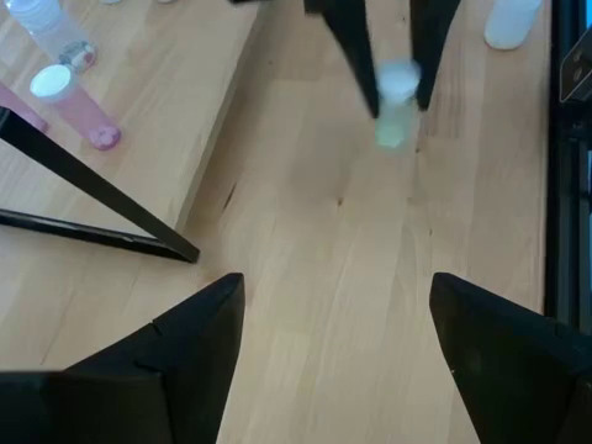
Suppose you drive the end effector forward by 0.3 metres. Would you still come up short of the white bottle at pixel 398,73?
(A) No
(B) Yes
(A)

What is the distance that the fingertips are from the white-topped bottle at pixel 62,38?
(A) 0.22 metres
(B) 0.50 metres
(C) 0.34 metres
(C)

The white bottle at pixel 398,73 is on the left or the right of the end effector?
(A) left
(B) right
(B)

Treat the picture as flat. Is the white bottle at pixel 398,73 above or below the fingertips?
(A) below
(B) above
(B)

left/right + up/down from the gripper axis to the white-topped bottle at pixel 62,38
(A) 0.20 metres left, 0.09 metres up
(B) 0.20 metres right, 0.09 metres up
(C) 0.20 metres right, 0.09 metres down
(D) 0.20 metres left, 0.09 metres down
(A)

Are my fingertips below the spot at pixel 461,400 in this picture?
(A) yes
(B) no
(B)

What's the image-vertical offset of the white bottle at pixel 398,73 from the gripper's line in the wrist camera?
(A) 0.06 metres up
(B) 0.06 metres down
(A)

